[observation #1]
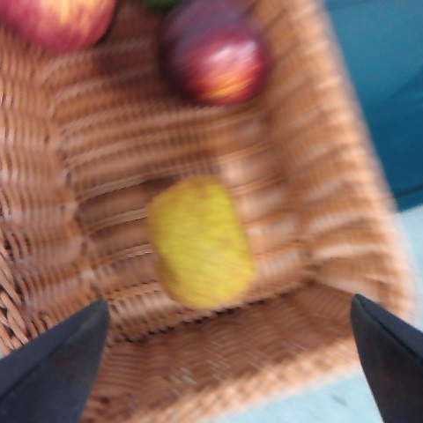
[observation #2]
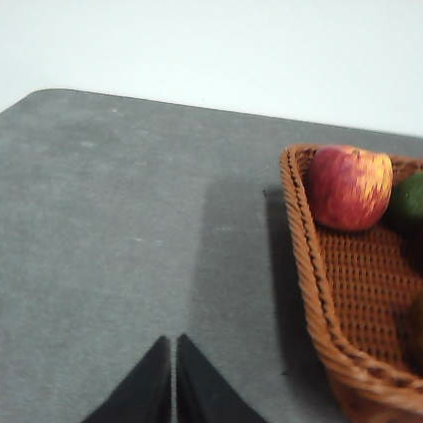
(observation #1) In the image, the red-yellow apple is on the left.
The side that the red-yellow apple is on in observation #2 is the right.
